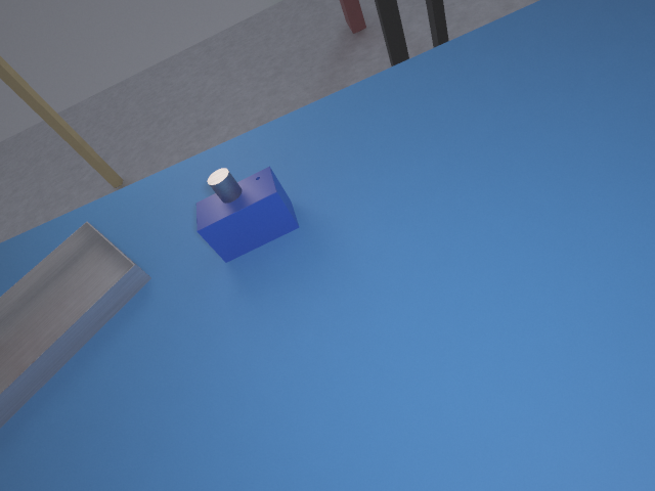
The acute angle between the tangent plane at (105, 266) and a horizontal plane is 0 deg.
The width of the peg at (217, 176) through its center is 0.025 m.
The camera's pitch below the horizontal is 45 deg.
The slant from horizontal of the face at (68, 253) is 89 deg.
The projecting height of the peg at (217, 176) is 0.027 m.
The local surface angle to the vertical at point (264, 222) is 0 deg.
